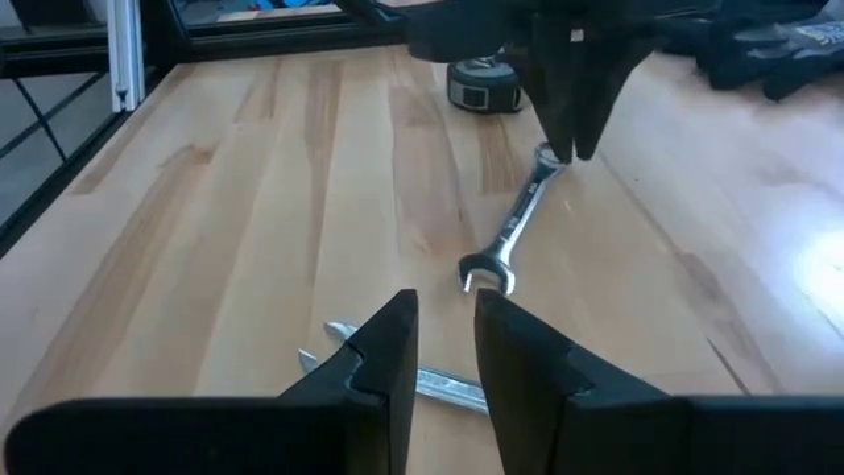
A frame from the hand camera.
Query: If the silver wrench at 491,261 is ranked as less distant from the camera than the tape measure at 484,91, is that ranking correct or wrong?
[A] correct
[B] wrong
Result: A
Query: If you spun the picture half a turn, which of the tape measure at 484,91 or the silver wrench at 491,261 would sit lower in the frame?
[A] the silver wrench
[B] the tape measure
Result: B
Query: Looking from the bottom of the picture upward, is the tape measure at 484,91 seen later than the silver wrench at 491,261?
[A] no
[B] yes
Result: B
